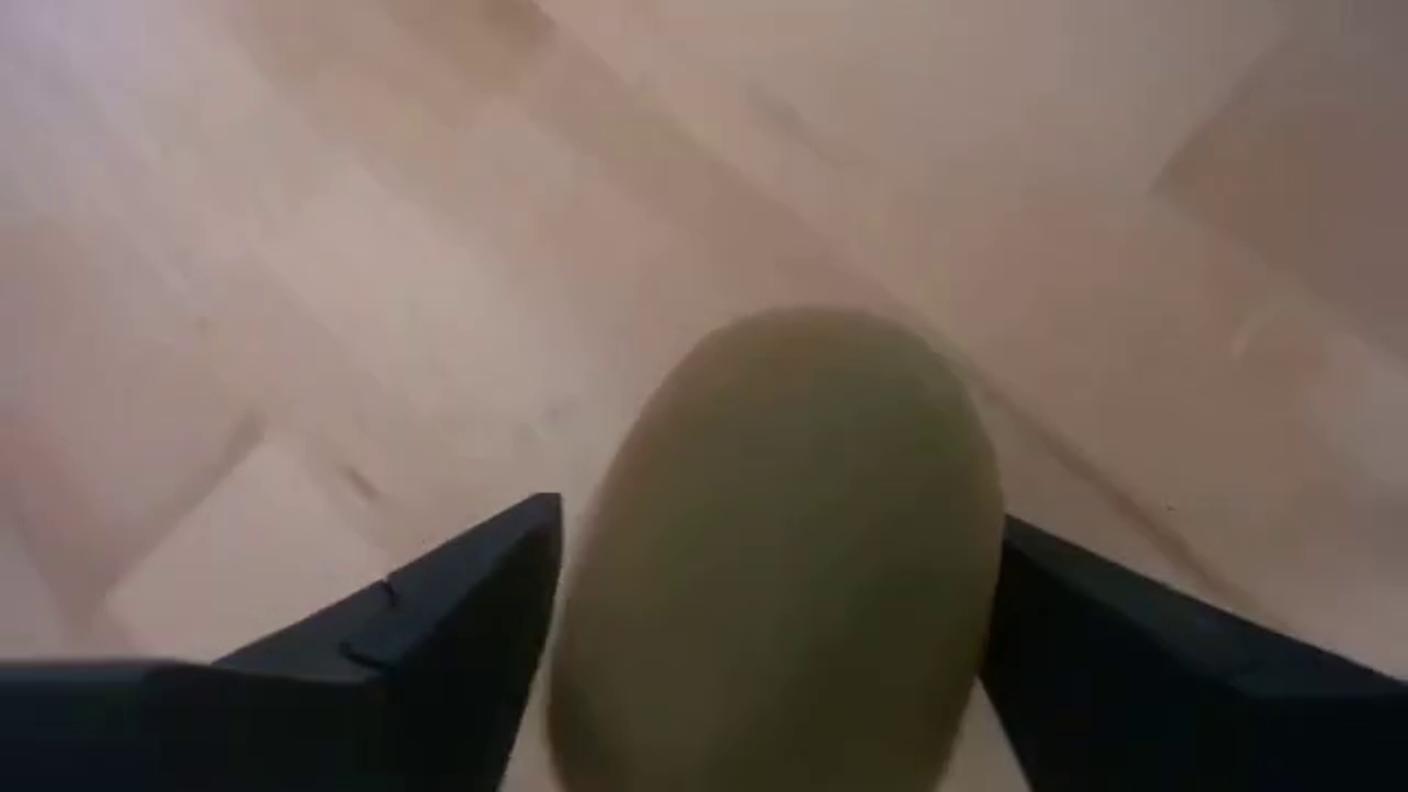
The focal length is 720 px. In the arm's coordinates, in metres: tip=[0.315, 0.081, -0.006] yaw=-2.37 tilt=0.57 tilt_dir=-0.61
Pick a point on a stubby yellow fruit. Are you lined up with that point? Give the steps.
Stubby yellow fruit: pixel (779, 590)
Going straight down, the gripper lands at: (767, 521)
Offset right in the picture ≈ 0.002 m
Offset up in the picture ≈ -0.010 m
Picture right, in the arm's axes = (cos(yaw), sin(yaw)) = (cos(-2.37), sin(-2.37)) = (-0.717, -0.697)
Picture up, in the arm's axes = (-sin(yaw), cos(yaw)) = (0.697, -0.717)
Move = offset right · picture right + offset up · picture up = 0.002 · (-0.717, -0.697) + (-0.010) · (0.697, -0.717) = (-0.008, 0.006) m
Goal = tip + move = (0.315, 0.081) + (-0.008, 0.006) = (0.307, 0.087) m
Distance to move = √((-0.008)² + 0.006²) = 0.010 m
Lined up (within 0.02 m)? 0.010 < 0.02, so yes
